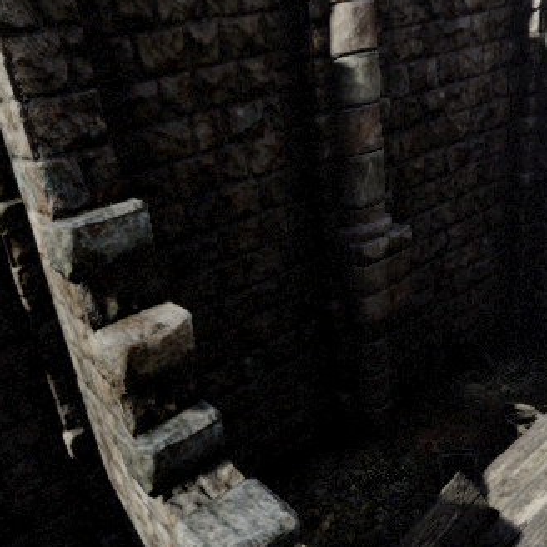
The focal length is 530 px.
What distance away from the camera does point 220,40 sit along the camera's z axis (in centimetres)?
672

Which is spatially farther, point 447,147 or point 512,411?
point 447,147

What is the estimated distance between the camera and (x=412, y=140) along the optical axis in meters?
9.06

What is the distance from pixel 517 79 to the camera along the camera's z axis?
10371 millimetres

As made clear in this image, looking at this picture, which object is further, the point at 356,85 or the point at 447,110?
the point at 447,110

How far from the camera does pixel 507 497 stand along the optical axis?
22.0 feet

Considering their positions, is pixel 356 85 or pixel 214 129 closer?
pixel 214 129

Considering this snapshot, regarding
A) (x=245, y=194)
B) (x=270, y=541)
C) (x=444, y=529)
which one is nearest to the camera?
(x=270, y=541)

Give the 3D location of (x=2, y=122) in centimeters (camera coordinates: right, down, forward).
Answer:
(-252, -137, 495)

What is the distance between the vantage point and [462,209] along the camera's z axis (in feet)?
33.4

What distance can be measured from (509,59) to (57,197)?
8.67 m

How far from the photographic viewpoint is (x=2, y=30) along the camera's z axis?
4272 millimetres

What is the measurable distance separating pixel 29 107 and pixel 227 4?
10.7 ft

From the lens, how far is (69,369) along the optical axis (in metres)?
5.85

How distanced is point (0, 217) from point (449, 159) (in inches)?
291

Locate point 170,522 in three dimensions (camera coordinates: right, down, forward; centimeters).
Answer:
(-90, 218, 439)

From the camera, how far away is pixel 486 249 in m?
10.9

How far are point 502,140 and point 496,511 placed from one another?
666cm

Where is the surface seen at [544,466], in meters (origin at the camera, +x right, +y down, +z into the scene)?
(3.44, 2.49, 6.84)

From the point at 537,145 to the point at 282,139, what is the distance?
576 cm

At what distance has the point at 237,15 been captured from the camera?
22.3 feet

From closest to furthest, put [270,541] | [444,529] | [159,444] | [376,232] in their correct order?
1. [270,541]
2. [159,444]
3. [444,529]
4. [376,232]

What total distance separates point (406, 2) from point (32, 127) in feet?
20.3
